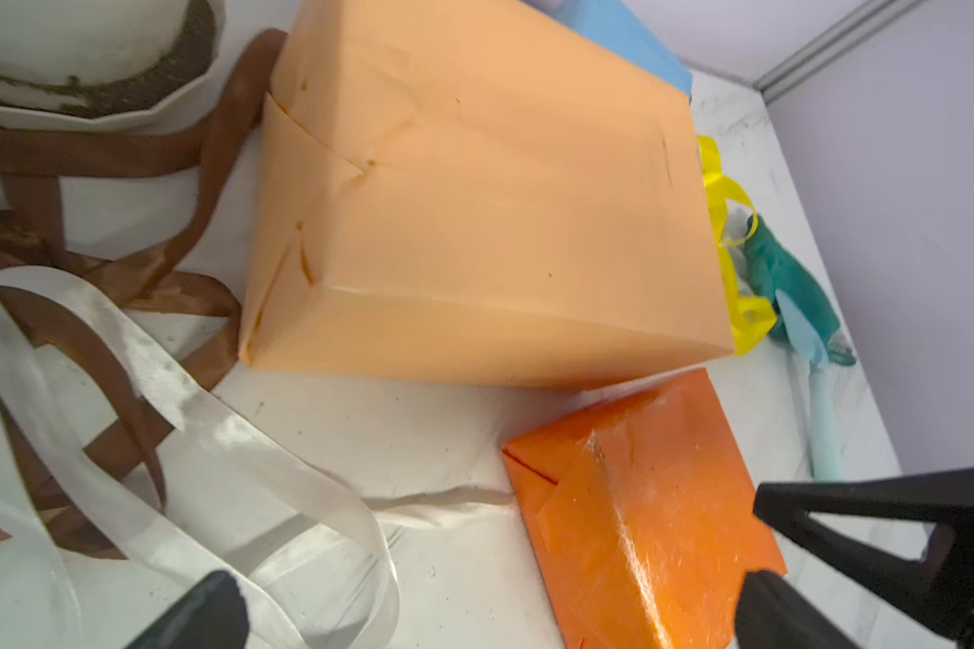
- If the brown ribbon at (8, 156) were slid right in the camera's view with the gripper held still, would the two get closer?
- yes
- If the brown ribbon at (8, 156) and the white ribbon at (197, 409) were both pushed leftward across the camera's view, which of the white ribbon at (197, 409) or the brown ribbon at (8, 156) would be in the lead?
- the brown ribbon
